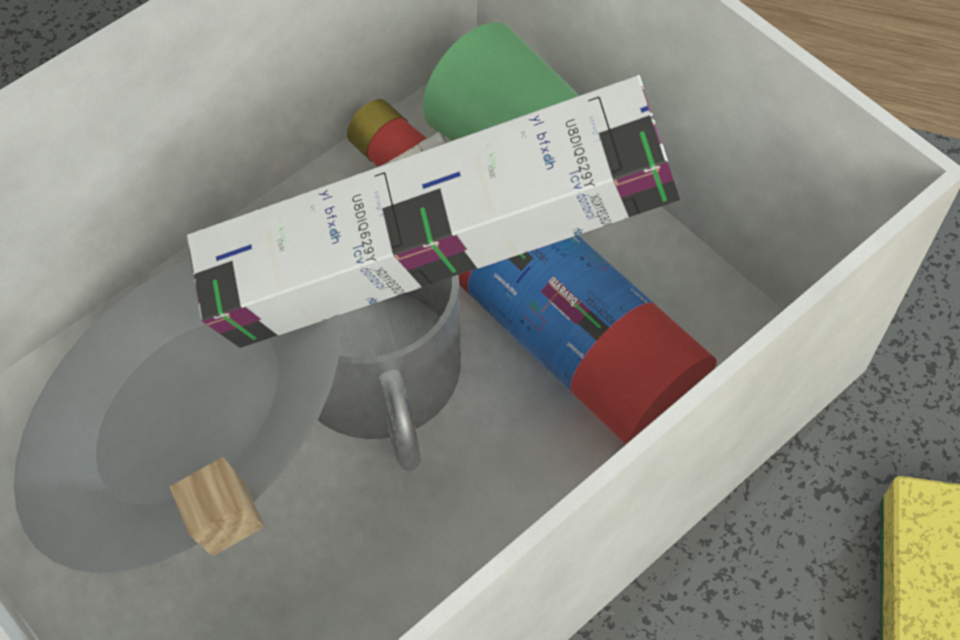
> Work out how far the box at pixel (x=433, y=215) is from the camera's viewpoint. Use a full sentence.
From the viewpoint of this photo, the box at pixel (x=433, y=215) is 21.5 inches away.
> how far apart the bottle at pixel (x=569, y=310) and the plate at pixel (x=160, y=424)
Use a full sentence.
The estimated distance from the plate at pixel (x=160, y=424) to the bottle at pixel (x=569, y=310) is 7.8 inches.
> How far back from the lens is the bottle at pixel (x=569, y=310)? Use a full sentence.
From the viewpoint of this photo, the bottle at pixel (x=569, y=310) is 25.3 inches away.
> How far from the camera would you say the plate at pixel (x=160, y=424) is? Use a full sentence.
The range from the camera to the plate at pixel (x=160, y=424) is 24.0 inches.
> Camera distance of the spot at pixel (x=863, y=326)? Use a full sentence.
The depth of the spot at pixel (x=863, y=326) is 24.1 inches.
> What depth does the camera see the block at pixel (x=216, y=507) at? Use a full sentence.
The z-distance from the camera to the block at pixel (x=216, y=507) is 20.3 inches.
